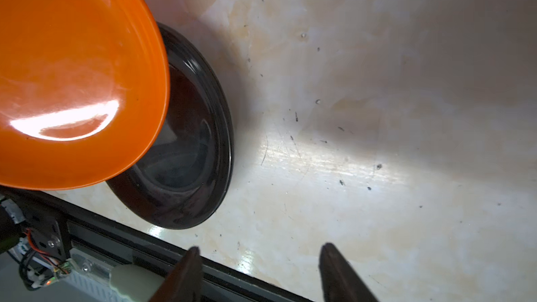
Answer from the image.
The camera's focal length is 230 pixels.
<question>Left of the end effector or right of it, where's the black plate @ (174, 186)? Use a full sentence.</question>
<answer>Aligning the TCP with the black plate requires a shift to the left.</answer>
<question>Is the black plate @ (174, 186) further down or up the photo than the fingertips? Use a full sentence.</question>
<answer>In the photo, the black plate @ (174, 186) appears further up.</answer>
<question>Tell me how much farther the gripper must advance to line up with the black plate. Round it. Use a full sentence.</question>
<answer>The approach depth from the fingertips to the black plate is about 9 cm.</answer>
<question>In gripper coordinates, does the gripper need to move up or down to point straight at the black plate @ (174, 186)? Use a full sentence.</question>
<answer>In the tool frame, the vertical direction toward the black plate @ (174, 186) is down.</answer>
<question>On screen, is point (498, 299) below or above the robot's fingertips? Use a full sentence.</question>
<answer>In the picture, point (498, 299) is below the robot's fingertips.</answer>
